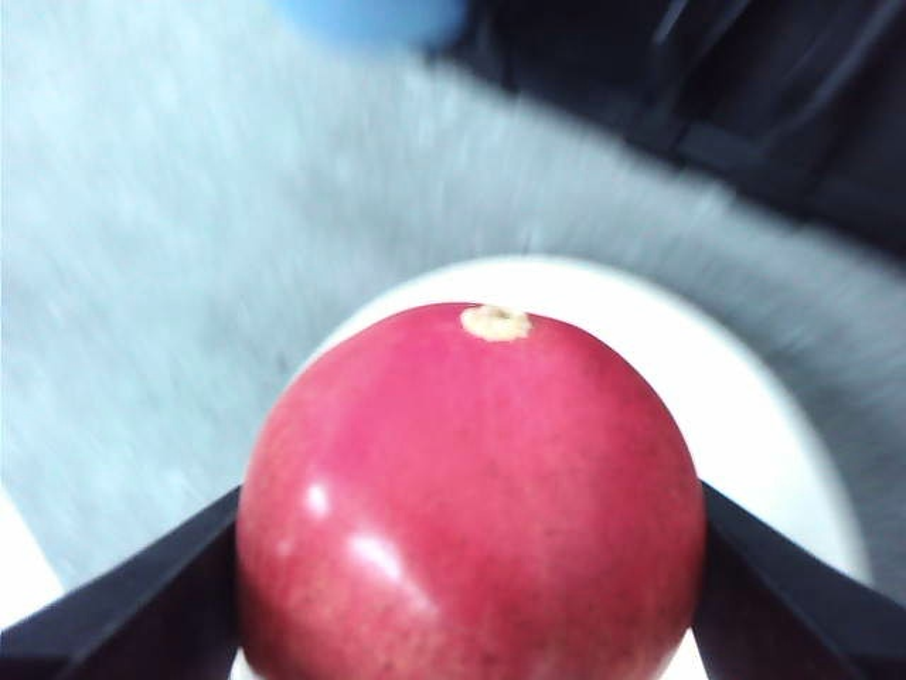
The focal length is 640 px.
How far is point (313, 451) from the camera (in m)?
0.085
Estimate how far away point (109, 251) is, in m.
0.358
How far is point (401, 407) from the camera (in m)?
0.085
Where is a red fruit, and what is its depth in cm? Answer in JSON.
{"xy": [470, 506], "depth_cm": 7.7}
